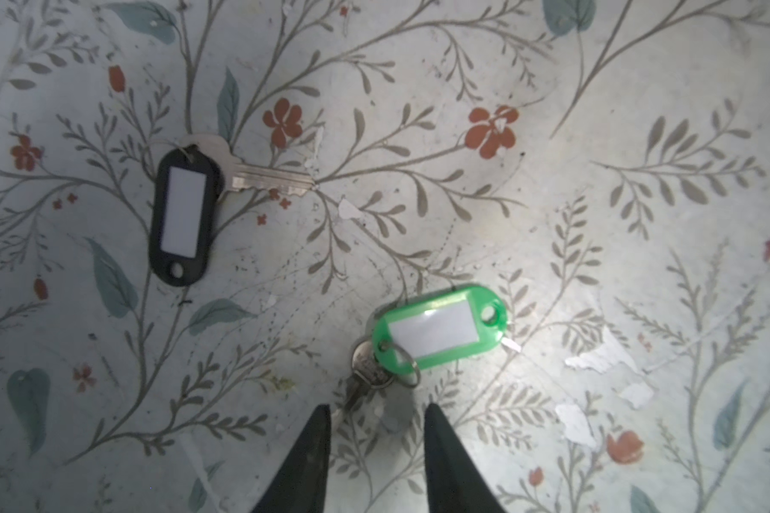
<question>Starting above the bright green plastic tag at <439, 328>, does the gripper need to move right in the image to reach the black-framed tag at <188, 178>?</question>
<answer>No</answer>
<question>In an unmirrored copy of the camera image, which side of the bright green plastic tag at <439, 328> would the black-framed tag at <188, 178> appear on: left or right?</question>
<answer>Left</answer>
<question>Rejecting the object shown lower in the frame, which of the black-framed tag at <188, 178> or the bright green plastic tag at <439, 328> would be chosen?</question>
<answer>The black-framed tag</answer>
